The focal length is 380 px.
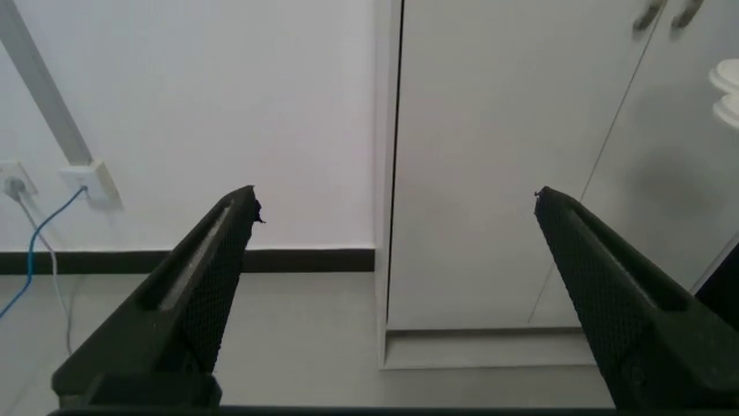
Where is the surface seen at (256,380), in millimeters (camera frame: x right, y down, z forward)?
(-177, 275, 613)

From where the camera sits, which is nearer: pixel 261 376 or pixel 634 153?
pixel 634 153

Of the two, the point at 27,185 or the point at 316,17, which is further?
the point at 27,185

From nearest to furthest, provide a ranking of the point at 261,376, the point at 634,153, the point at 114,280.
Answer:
the point at 634,153, the point at 261,376, the point at 114,280

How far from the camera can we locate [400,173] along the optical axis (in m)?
0.392

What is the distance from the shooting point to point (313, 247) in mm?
742

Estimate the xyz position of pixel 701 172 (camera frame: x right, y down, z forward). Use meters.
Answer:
(0.364, -0.043, 0.402)

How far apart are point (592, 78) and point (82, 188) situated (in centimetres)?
74.3

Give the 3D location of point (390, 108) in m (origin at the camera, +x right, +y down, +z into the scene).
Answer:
(0.023, -0.096, 0.346)

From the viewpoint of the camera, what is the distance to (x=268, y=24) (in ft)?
1.704

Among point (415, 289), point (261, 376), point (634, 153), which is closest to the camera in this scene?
point (634, 153)

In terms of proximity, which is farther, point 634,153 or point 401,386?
point 401,386

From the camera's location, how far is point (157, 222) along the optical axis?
697 mm

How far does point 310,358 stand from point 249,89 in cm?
44.7

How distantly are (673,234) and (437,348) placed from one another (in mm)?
381

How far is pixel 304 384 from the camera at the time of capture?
0.609 metres

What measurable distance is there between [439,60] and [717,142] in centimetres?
31.1

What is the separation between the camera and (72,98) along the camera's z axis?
56.5cm

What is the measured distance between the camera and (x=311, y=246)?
74.0 cm

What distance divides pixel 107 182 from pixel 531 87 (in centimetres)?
66.2

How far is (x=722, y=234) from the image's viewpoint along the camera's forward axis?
1.492ft

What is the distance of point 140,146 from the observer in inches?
24.05

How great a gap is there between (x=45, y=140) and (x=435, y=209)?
0.626 metres
